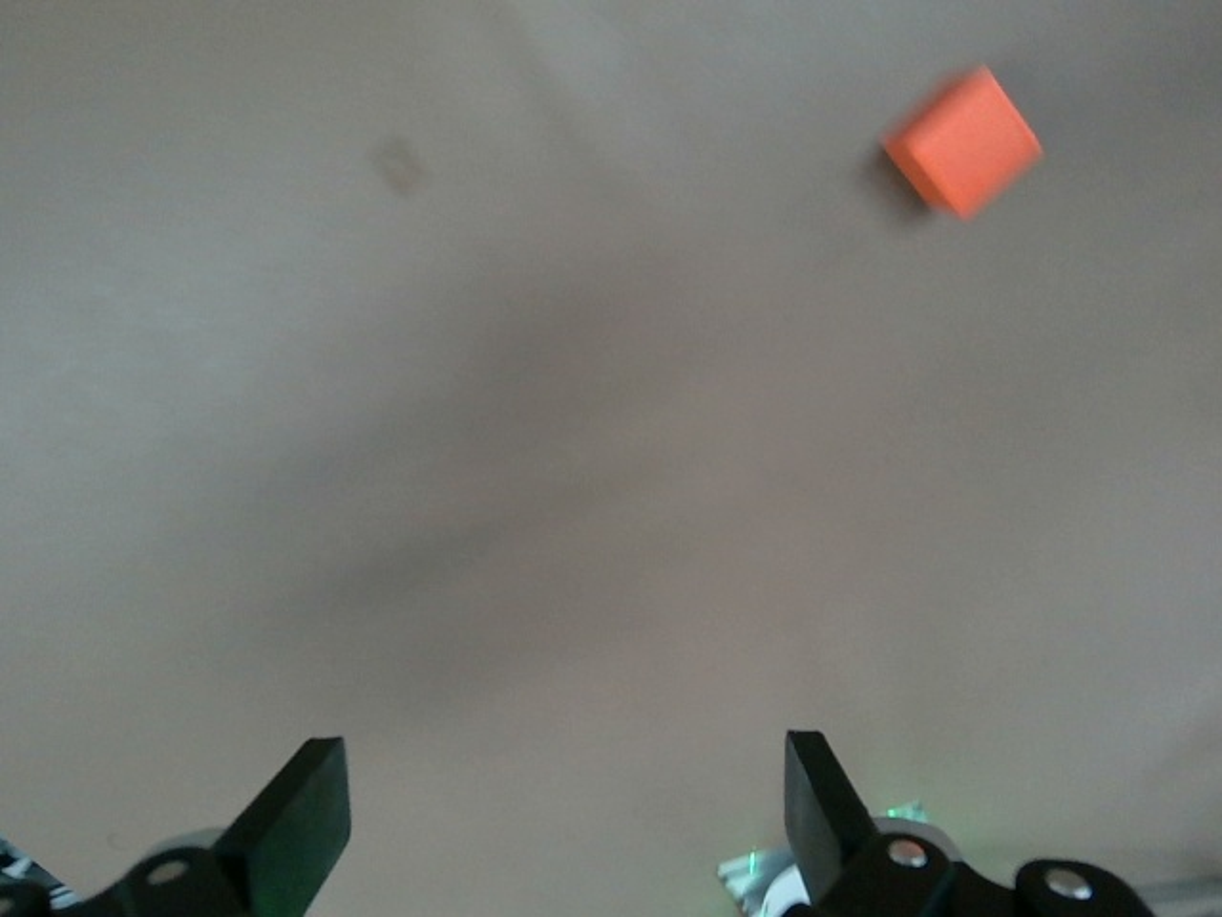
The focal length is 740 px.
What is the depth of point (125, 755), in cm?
63.9
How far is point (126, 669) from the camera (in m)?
0.598
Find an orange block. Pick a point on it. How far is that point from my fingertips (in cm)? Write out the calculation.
Where the fingertips would meet: at (570, 746), depth: about 16.4 cm
Orange block: at (965, 144), depth: about 37.1 cm
Ahead = object depth - fingertip depth = 37.1 - 16.4 = 20.7 cm
Right of the fingertips: about 18.6 cm
Down from the fingertips: about -22.5 cm
Distance = sqrt(ahead^2 + right^2 + down^2) = sqrt(20.7^2 + 18.6^2 + (-22.5)^2) = 35.8 cm
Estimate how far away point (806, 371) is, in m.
0.474
